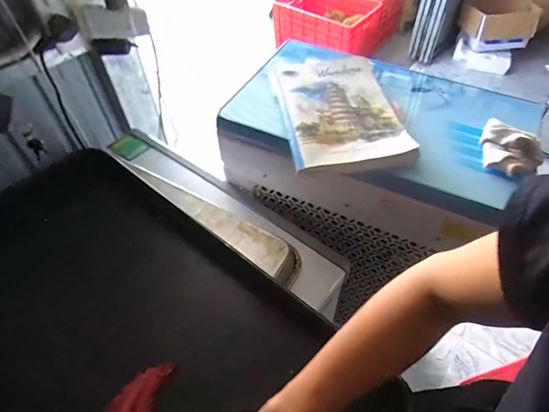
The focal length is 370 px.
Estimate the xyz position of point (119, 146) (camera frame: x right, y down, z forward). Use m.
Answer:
(-0.305, -0.118, 0.768)

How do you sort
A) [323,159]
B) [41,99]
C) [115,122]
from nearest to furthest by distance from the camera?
[323,159], [41,99], [115,122]

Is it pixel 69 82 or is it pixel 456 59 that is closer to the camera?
pixel 69 82

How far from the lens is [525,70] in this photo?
228.7cm

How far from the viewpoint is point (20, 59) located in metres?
0.642

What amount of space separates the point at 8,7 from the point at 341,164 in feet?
1.809

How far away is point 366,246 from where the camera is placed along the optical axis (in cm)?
65.9

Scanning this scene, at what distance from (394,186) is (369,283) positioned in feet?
0.982

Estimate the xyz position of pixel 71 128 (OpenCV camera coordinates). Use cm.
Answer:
(-39.6, -15.2, 76.8)

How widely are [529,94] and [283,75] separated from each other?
2466 millimetres

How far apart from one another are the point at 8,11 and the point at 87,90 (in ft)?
0.669

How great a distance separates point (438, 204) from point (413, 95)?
0.705ft

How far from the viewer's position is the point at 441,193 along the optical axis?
0.485 meters

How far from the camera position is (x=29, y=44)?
25.03 inches

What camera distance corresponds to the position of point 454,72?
248.9cm

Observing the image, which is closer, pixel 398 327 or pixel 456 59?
pixel 398 327

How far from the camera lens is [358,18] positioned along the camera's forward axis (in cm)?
252.9

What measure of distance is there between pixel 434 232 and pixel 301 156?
231 millimetres

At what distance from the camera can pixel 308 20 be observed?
2.353 metres

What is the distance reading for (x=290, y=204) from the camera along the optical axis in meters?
0.675

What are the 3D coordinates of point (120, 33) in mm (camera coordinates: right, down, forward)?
(-262, -298, 666)

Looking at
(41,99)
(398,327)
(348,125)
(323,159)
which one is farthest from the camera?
(41,99)

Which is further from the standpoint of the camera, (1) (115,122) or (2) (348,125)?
(1) (115,122)
